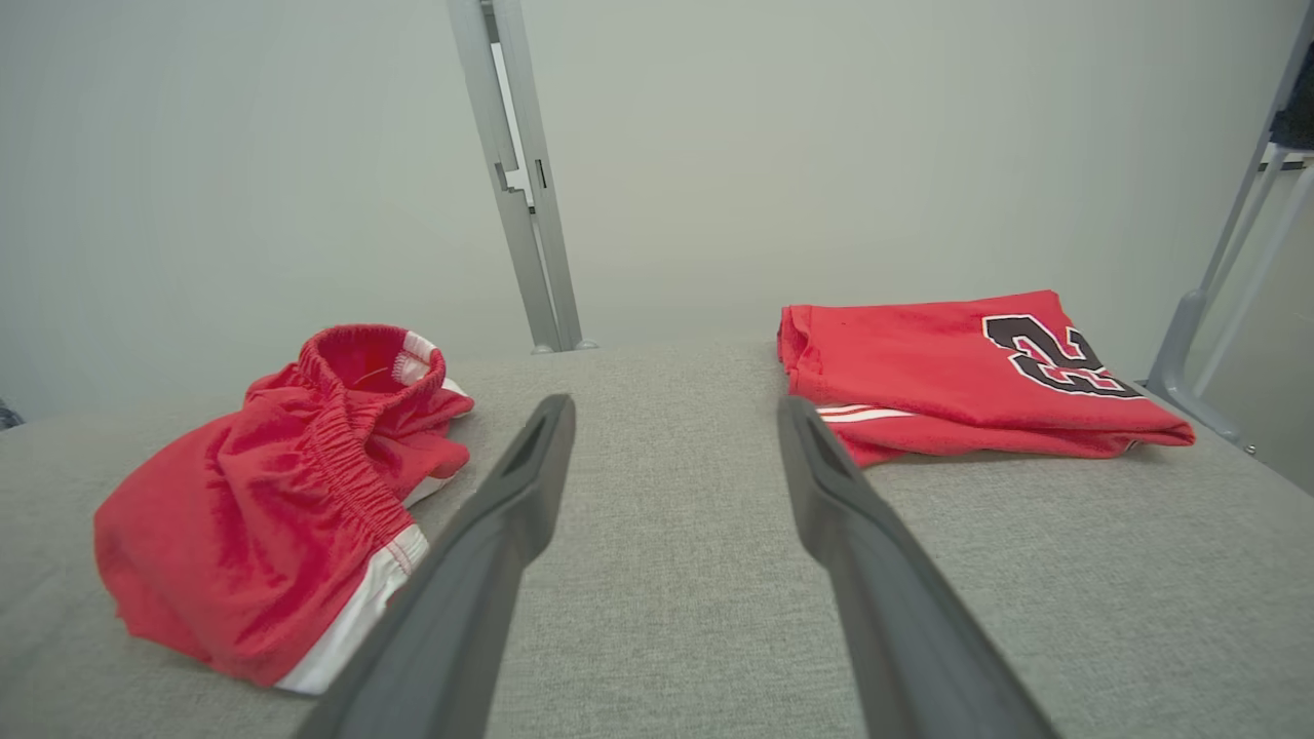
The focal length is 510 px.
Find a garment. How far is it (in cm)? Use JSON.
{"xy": [277, 492], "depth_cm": 21.5}
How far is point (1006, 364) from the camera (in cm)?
33.0
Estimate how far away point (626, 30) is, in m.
0.59
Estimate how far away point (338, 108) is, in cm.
61.8
